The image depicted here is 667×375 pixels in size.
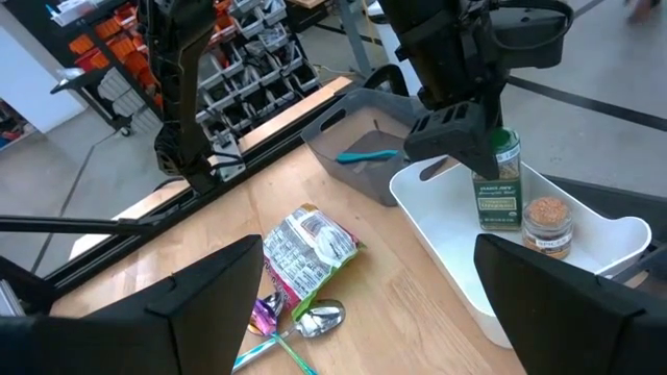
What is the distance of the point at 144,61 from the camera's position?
7.173 ft

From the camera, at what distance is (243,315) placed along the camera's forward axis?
0.297 ft

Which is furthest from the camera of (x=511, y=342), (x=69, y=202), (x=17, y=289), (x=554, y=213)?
(x=69, y=202)

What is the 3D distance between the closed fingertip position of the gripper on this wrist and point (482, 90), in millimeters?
219

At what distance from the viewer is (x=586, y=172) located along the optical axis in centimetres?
134.0

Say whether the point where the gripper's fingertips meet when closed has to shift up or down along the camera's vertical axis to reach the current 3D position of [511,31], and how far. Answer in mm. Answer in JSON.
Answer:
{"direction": "up", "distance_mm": 131}

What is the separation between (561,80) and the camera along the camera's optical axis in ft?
5.90

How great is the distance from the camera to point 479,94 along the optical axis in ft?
0.89

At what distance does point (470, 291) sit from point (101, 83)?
279.0 cm

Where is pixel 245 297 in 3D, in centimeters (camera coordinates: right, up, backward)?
(-2.4, -2.9, -9.2)

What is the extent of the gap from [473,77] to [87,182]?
419.9cm

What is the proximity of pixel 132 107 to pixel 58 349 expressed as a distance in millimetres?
2849

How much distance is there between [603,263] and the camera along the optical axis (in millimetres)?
294

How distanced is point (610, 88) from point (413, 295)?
6.178ft

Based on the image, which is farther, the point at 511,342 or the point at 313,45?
the point at 313,45

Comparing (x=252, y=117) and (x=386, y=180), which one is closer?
(x=386, y=180)

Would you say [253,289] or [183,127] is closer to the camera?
[253,289]

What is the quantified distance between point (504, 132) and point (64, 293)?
2.577 ft

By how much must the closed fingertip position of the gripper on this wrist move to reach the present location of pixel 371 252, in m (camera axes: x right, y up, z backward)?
(0.035, -0.059, -0.311)

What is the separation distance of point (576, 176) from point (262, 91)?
1.79 m

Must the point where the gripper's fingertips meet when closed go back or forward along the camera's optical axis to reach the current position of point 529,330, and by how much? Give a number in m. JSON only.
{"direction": "back", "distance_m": 0.028}

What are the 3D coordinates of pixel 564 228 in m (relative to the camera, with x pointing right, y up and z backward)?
(0.199, -0.034, -0.291)

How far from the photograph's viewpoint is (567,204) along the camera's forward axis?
305 millimetres

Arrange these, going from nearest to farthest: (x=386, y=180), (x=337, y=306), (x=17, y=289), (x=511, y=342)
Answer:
(x=511, y=342)
(x=337, y=306)
(x=386, y=180)
(x=17, y=289)

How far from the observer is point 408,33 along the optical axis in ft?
0.85

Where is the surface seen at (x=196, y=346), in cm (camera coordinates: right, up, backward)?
(-2.8, -3.1, -6.7)

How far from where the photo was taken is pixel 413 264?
38.6 centimetres
